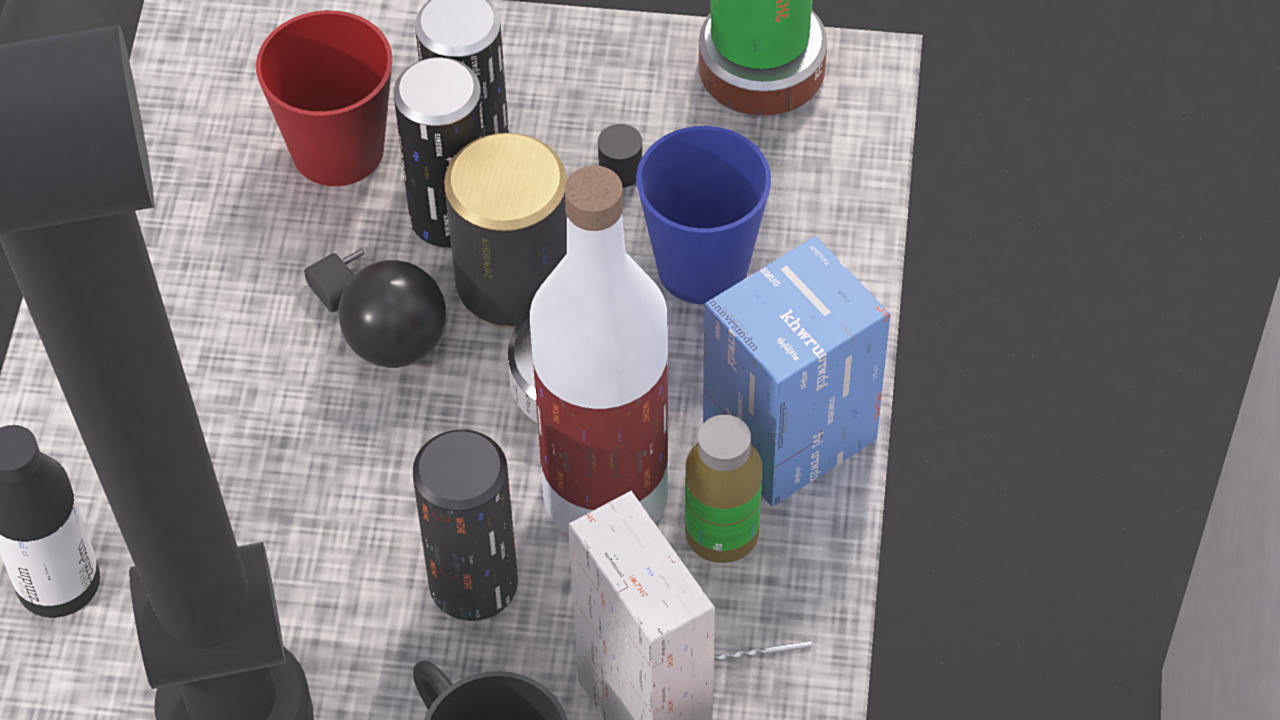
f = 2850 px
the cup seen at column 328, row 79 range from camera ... 187 cm.
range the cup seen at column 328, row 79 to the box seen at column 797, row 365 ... 43 cm.
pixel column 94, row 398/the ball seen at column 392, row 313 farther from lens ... The ball seen at column 392, row 313.
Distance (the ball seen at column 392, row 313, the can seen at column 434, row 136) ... 11 cm.
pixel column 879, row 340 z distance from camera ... 165 cm.
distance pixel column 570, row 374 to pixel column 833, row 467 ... 24 cm.
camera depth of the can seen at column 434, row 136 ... 173 cm.
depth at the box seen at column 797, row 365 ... 162 cm.
